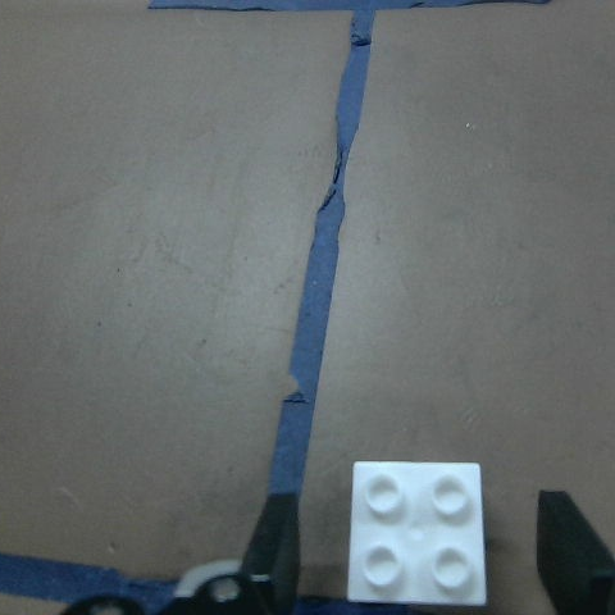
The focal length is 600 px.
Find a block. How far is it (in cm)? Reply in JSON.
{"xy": [417, 525], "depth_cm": 14.2}
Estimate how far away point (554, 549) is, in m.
0.141
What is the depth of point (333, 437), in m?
0.176
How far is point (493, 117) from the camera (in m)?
0.225
